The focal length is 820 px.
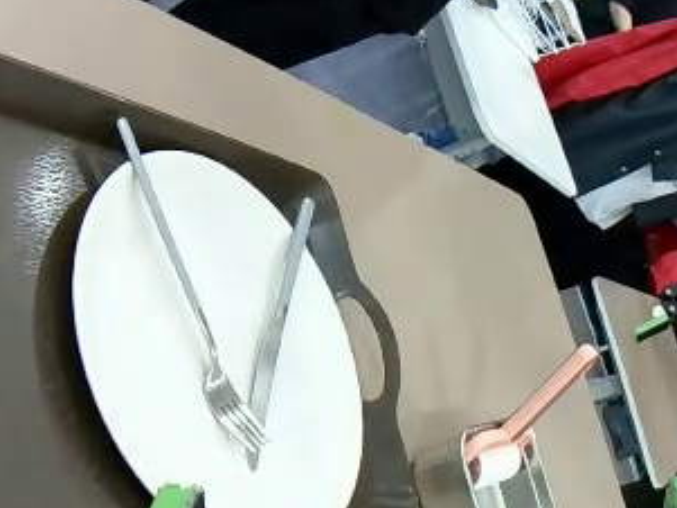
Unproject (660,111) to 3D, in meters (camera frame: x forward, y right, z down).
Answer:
(1.934, 0.807, -0.367)

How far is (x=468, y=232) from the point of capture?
0.993 metres

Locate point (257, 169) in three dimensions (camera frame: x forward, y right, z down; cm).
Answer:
(58.6, -5.9, -6.1)

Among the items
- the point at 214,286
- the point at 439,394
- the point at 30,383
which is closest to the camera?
the point at 30,383

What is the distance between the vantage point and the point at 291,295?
1.866ft

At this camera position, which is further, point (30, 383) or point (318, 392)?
point (318, 392)

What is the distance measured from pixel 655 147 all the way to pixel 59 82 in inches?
70.96

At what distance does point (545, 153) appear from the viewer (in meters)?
1.643

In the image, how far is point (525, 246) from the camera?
1.182 metres

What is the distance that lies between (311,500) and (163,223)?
194 mm

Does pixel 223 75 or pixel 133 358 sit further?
pixel 223 75

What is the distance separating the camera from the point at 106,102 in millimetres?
456

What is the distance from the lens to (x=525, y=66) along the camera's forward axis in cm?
175.6

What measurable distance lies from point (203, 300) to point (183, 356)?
0.044m

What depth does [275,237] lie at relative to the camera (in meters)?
0.576

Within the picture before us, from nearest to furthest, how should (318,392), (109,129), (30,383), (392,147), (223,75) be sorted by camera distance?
(30,383) → (109,129) → (318,392) → (223,75) → (392,147)

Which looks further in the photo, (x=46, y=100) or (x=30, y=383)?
(x=46, y=100)

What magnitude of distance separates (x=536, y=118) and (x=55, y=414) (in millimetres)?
1452

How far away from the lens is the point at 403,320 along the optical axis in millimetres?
751

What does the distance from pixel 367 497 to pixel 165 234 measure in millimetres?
253

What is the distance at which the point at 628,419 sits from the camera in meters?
2.025

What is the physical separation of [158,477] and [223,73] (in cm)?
34.8

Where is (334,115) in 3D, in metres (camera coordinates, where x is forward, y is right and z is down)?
(0.785, -0.006, -0.134)
